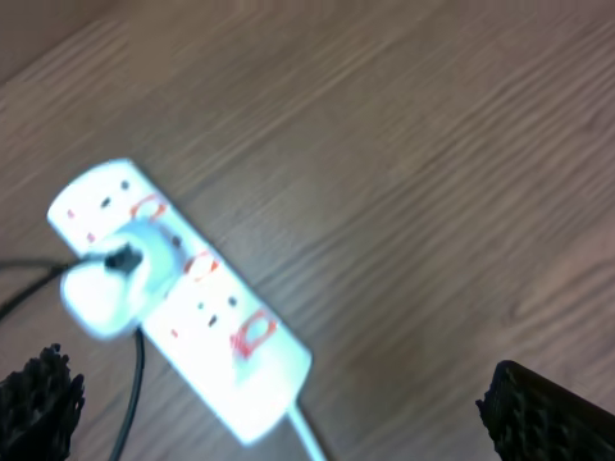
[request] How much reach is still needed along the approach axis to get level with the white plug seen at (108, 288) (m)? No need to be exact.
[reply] 0.13
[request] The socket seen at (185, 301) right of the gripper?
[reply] No.
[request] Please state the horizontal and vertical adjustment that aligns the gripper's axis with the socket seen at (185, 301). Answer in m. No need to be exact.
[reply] 0.07 left and 0.08 down
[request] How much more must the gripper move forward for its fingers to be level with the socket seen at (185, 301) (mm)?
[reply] 148
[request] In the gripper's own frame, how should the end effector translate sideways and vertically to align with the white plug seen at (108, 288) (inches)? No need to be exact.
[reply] 4 left and 2 down
